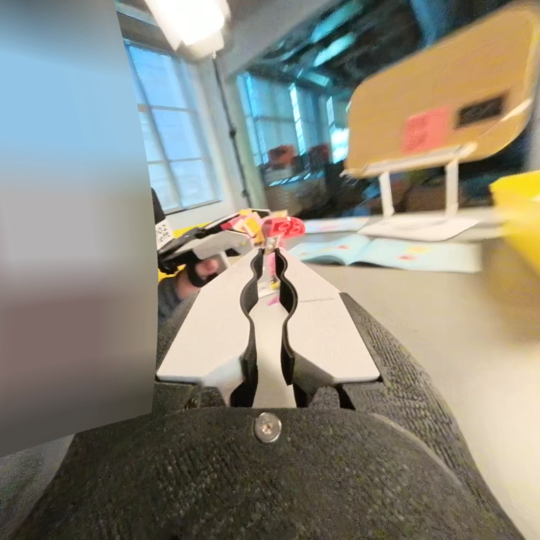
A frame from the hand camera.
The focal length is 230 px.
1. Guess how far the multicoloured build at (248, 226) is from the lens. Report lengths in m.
Its depth is about 0.237 meters.
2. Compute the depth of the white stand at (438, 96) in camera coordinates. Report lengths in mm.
Around 468 millimeters.
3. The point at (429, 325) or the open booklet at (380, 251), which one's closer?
The nearer one is the point at (429, 325).
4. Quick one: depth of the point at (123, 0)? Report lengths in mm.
2082 millimeters or so.
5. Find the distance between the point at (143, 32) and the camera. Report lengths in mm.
Depth: 2835 millimeters.
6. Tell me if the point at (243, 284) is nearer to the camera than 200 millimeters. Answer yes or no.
Yes
